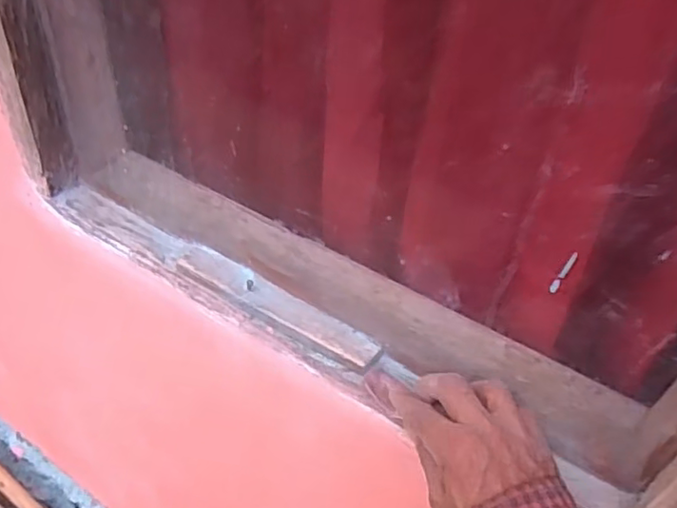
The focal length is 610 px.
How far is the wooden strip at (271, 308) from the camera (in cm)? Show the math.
Edges: (184, 254), (375, 361)
Real span ≈ 17.4 cm
Span in the image = √((375 − 184)² + (361 − 254)²) = 219 px
Distance = focal length × real span ÷ span in the image = 610 × 17.4 ÷ 219 = 48.5 cm
